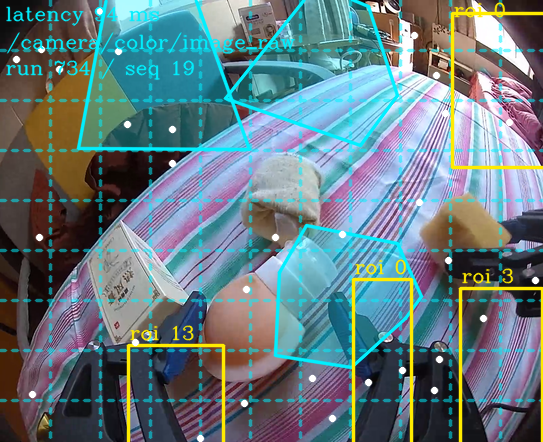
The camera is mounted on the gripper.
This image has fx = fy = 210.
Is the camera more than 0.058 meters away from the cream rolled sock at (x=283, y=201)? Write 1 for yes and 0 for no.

1

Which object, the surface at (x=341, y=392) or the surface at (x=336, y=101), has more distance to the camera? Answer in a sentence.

Between the surface at (x=341, y=392) and the surface at (x=336, y=101), the greater distance from the camera belongs to the surface at (x=336, y=101).

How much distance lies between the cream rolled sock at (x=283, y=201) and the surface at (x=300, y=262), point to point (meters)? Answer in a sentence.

In the real scene, the cream rolled sock at (x=283, y=201) and the surface at (x=300, y=262) are separated by 0.039 meters, point to point.

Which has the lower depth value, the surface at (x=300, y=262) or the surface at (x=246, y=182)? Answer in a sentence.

Comparing how far the surface at (x=300, y=262) and the surface at (x=246, y=182) are from the camera, the nearer is the surface at (x=300, y=262).

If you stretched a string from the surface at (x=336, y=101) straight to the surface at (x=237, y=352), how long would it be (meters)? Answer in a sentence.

The actual distance between the surface at (x=336, y=101) and the surface at (x=237, y=352) is close to 0.336 meters.

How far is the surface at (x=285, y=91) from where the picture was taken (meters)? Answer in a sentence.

The camera sees the surface at (x=285, y=91) at a depth of 1.199 meters.

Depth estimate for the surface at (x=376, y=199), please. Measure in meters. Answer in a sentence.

From where the picture was taken, the surface at (x=376, y=199) is about 0.160 meters away.

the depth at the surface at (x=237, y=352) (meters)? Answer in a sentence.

Along the camera's viewing axis, the surface at (x=237, y=352) is 0.093 meters out.

